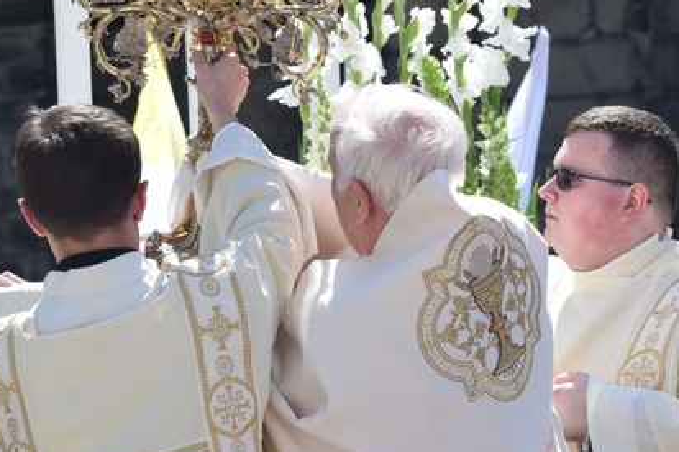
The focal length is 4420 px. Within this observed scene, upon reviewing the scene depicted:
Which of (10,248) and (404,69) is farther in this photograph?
(10,248)

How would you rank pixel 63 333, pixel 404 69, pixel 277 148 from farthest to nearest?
pixel 277 148 → pixel 404 69 → pixel 63 333

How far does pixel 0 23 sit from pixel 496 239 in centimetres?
1664

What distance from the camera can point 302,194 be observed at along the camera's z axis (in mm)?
8533

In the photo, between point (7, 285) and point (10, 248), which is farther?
point (10, 248)

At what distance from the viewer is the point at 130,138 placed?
7907mm

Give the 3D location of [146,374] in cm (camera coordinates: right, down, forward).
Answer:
(-34, 26, 782)

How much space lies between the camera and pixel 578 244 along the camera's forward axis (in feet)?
31.5

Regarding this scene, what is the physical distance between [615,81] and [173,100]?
8.29 meters

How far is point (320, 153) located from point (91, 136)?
1.91 metres

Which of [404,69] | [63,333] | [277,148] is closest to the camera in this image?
[63,333]

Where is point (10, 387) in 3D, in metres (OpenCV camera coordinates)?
(-0.58, 0.29, 7.85)

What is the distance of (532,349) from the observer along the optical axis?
27.0 ft

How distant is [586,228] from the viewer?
9.53 meters

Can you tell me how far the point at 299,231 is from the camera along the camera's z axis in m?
8.34

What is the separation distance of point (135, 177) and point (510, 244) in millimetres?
772

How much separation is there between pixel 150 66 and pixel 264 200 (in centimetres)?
175

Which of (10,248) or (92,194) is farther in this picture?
(10,248)

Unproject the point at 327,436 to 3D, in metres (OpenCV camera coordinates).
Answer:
(-0.02, 0.38, 7.92)

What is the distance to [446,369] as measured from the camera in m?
7.99

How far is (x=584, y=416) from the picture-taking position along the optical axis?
8931 mm

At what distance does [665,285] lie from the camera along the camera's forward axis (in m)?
9.47

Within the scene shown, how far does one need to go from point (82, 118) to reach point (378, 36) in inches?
92.4
